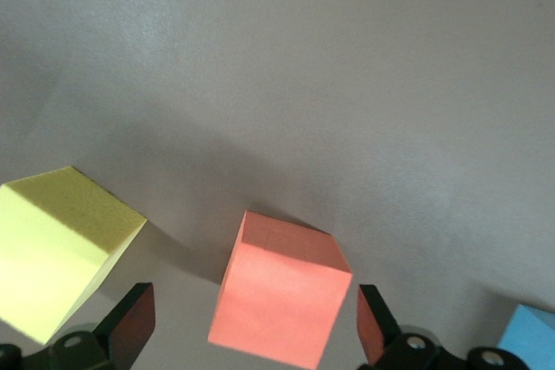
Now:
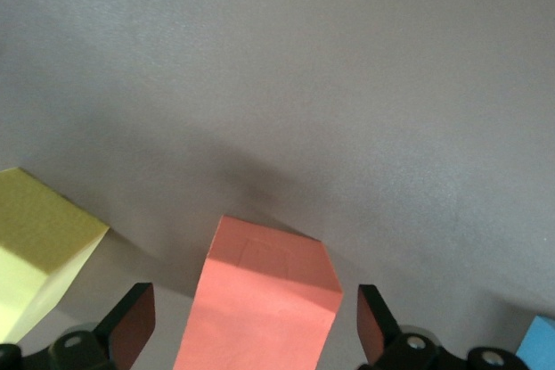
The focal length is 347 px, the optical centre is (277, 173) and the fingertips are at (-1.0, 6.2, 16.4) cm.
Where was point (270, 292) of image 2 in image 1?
[291, 271]
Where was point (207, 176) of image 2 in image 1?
[233, 176]
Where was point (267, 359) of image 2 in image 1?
[288, 329]
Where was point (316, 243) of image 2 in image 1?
[327, 236]
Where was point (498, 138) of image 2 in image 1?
[485, 147]
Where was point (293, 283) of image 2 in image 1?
[311, 265]
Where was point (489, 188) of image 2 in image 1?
[477, 190]
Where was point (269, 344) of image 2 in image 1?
[289, 316]
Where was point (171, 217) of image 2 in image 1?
[201, 211]
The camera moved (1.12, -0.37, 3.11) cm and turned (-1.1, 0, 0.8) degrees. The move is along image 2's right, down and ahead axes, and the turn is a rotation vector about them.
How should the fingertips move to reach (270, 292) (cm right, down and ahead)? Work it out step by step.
Same point in image 1: (291, 271)
Lens distortion: small
With the camera's turn undone = (291, 271) rotated by (1.1, 0, -0.8) degrees = (292, 264)
Shift in y = 264 - 292 = -28 px
Pixels from centre = 264 - 173 = 91 px
Depth = (focal length * move down - pixels from centre * move ahead) / shift = (347 * (-0.37) - 91 * 3.11) / (-28) = (-128.39 - 283.01) / (-28) = -411.4 / (-28) = 14.7 cm
Right of the camera = (x - centre x) * depth / focal length = (270 - 277) * 14.7 / 347 = -0.3 cm
Down from the camera = (y - centre y) * depth / focal length = (292 - 173) * 14.7 / 347 = 5.0 cm
From the fingertips = (right, down, depth) - fingertips = (-0.3, 5.0, 14.7) - (-1.0, 6.2, 16.4) = (0.7, -1.2, -1.7) cm
Between the fingers? maybe
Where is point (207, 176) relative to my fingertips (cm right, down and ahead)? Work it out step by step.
Same point in image 1: (233, 176)
Lens distortion: small
With the camera's turn undone = (233, 176) rotated by (1.1, 0, -0.8) degrees = (233, 170)
Shift in x = 233 - 207 = 26 px
Pixels from centre = 233 - 277 = -44 px
Depth = (focal length * move right - pixels from centre * move ahead) / shift = (347 * 1.12 - (-44) * 3.11) / 26 = (388.64 - (-136.84)) / 26 = 525.48 / 26 = 20.2 cm
Right of the camera = (x - centre x) * depth / focal length = (207 - 277) * 20.2 / 347 = -4.1 cm
Down from the camera = (y - centre y) * depth / focal length = (176 - 173) * 20.2 / 347 = 0.2 cm
From the fingertips = (right, down, depth) - fingertips = (-4.1, 0.2, 20.2) - (-1.0, 6.2, 16.4) = (-3.1, -6.0, 3.8) cm
Between the fingers? no
